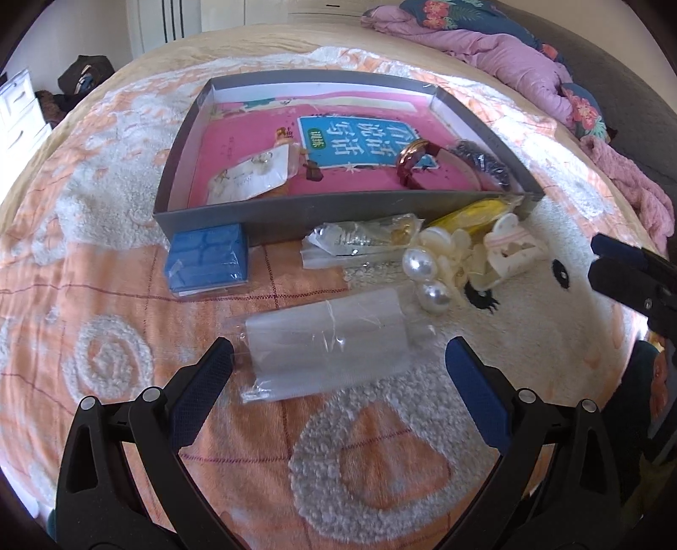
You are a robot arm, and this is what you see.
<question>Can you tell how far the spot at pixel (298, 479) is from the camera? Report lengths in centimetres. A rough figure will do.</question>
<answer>Maybe 9 centimetres.</answer>
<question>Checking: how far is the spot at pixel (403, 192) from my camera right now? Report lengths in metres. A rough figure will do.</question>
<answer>Its depth is about 0.14 metres.</answer>
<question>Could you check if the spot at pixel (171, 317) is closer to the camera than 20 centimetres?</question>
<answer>Yes</answer>
